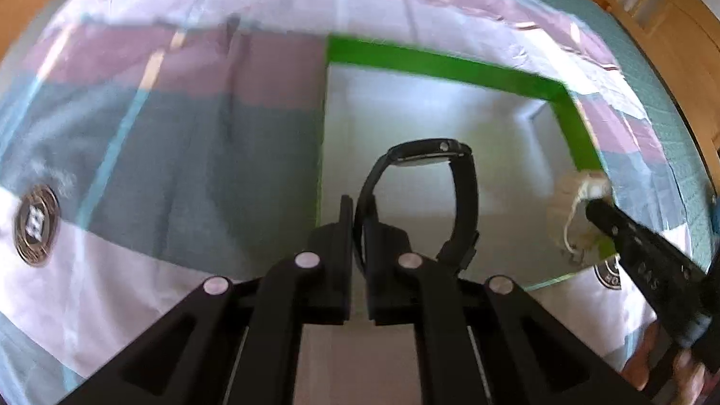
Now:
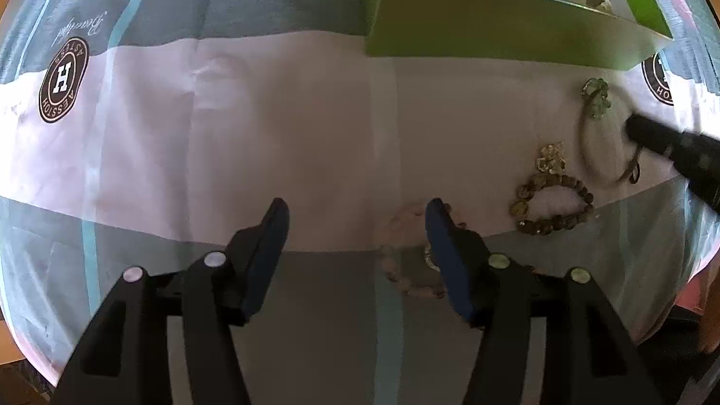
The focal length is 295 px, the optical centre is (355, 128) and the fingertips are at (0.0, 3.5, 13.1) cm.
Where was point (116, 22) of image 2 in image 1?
[85, 196]
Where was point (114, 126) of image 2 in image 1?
[88, 304]
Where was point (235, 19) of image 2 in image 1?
[193, 249]
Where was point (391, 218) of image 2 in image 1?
out of view
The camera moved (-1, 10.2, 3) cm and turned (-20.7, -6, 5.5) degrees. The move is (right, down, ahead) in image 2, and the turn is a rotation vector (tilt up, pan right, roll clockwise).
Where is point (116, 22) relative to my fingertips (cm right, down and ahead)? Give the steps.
In image 1: (85, 196)
Lens distortion: too large to triangulate
Estimated depth ≈ 17.7 cm
Right of the camera ≈ -20.4 cm
Down from the camera ≈ -9.1 cm
From the fingertips = (right, down, depth) − fingertips = (-20.4, -9.1, 17.7) − (0.0, 3.5, 13.1) = (-20.4, -12.6, 4.6) cm
Would the fingertips close on that exact spot? no
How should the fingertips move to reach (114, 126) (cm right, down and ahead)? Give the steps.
In image 1: (88, 304)
Lens distortion: too large to triangulate
Estimated depth ≈ 15.5 cm
Right of the camera ≈ -16.9 cm
Down from the camera ≈ -0.1 cm
From the fingertips = (right, down, depth) − fingertips = (-16.9, -0.1, 15.5) − (0.0, 3.5, 13.1) = (-16.9, -3.6, 2.4) cm
Would the fingertips close on that exact spot? no
